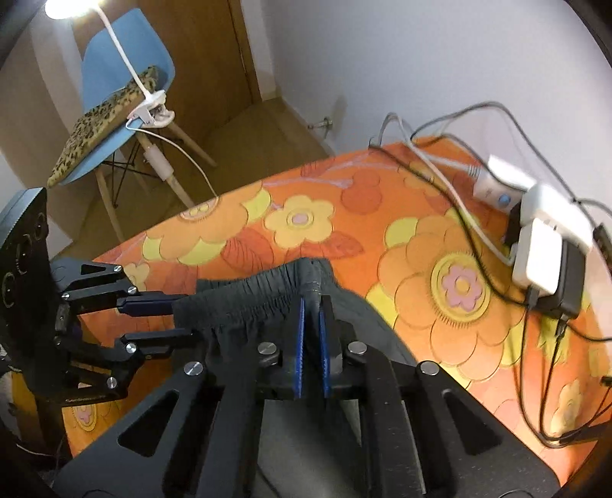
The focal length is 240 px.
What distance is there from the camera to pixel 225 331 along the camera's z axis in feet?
0.56

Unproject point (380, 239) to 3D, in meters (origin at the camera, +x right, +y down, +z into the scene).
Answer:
(0.076, -0.002, 0.231)

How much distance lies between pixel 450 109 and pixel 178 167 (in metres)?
1.15

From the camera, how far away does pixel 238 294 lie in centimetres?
17.5

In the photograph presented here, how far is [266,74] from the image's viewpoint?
3.786 ft

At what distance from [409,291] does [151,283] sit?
0.27 m

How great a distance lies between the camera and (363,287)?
204 mm

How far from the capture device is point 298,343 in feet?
0.27

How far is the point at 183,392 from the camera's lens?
5.3 centimetres

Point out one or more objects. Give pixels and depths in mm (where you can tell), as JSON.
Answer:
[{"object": "blue chair", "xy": [115, 88]}, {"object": "waistband", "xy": [252, 291], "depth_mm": 175}]

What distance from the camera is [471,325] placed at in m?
0.16

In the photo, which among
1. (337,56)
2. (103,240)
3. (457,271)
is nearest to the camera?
(457,271)

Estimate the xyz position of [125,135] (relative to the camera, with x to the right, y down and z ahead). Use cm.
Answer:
(-41.5, -24.5, 38.6)

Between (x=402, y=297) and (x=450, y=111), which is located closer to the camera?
(x=402, y=297)

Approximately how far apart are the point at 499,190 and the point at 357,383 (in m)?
0.26

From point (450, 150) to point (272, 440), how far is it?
1.363 feet

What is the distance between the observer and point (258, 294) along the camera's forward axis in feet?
0.57

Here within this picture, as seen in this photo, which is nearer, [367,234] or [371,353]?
[371,353]
